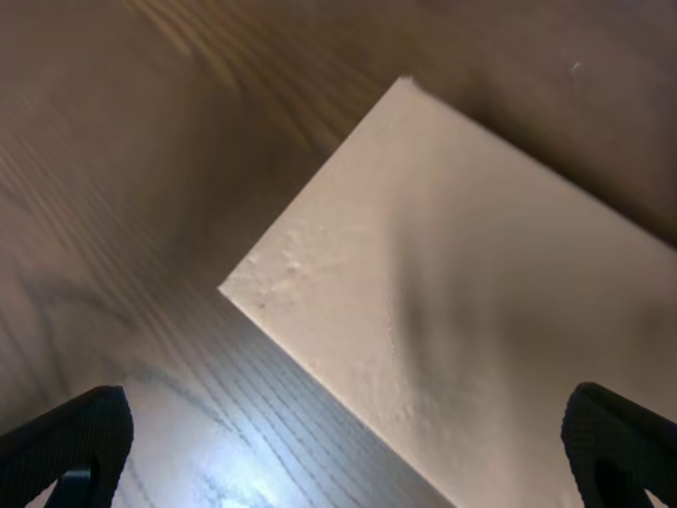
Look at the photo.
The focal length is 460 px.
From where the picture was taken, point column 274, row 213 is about 12.9 inches away.
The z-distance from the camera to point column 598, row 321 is 7.1 inches.
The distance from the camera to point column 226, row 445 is 11.9 inches.
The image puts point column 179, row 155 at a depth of 13.9 inches.
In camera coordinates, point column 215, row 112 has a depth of 14.0 inches.
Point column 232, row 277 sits 8.3 inches from the camera.
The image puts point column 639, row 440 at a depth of 2.7 inches.
